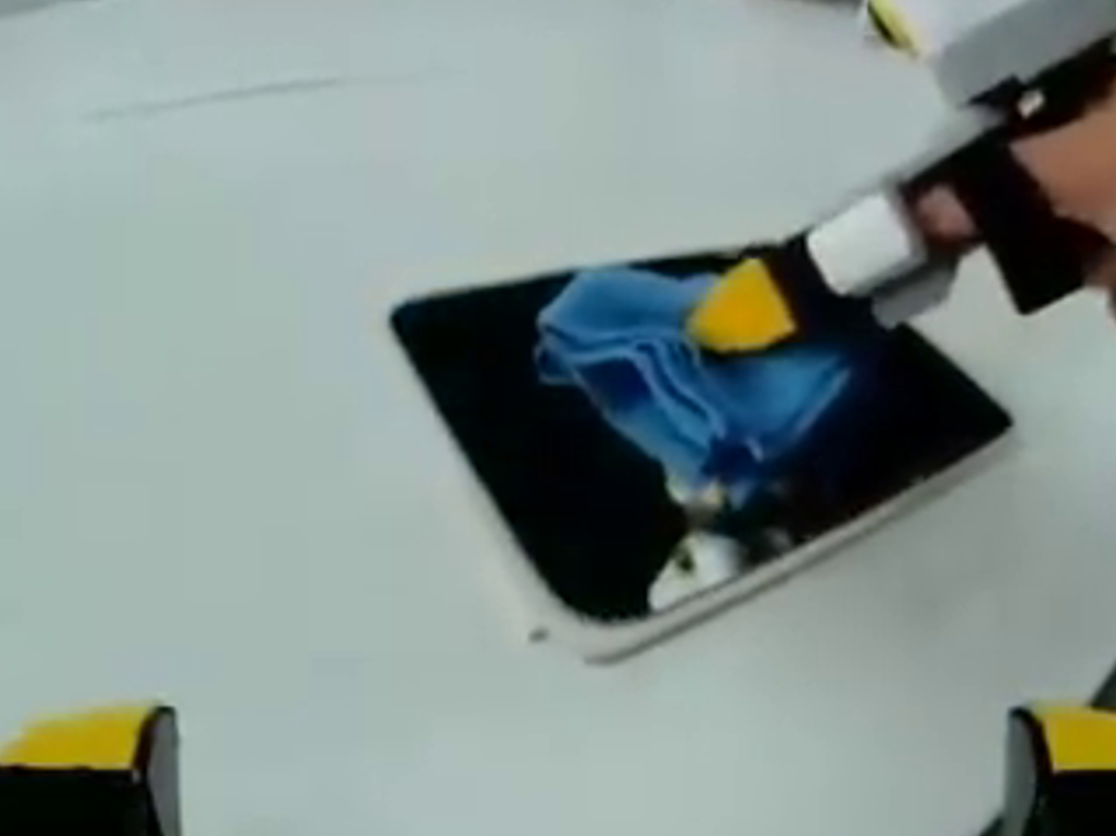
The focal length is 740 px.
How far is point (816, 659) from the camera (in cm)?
19.4
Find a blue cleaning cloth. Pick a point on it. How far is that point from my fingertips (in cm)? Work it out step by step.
Where the fingertips would meet: pixel (555, 672), depth ≈ 12.4 cm
Blue cleaning cloth: pixel (722, 421), depth ≈ 24.8 cm
Ahead = object depth - fingertip depth = 24.8 - 12.4 = 12.4 cm
Right of the fingertips ≈ 5.4 cm
Down from the fingertips ≈ -3.9 cm
Straight-line distance = √(ahead² + right² + down²) = √(12.4² + 5.4² + (-3.9)²) = 14.1 cm
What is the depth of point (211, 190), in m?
0.355
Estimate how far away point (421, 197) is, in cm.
37.3
